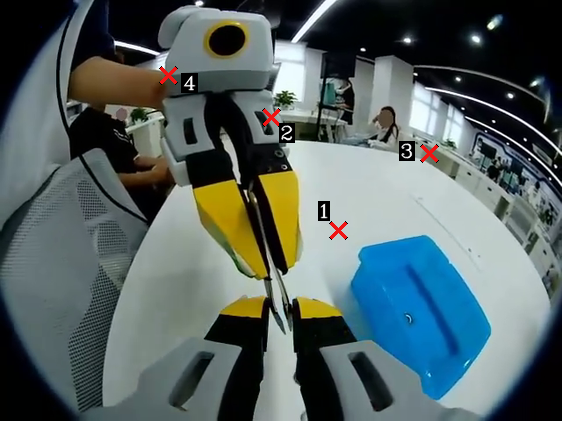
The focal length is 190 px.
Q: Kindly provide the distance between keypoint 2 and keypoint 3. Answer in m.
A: 3.194
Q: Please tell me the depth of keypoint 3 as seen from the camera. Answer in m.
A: 2.125
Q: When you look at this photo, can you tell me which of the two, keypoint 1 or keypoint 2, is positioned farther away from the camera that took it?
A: keypoint 1
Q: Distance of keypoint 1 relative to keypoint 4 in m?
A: 0.276
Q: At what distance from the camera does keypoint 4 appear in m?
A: 0.076
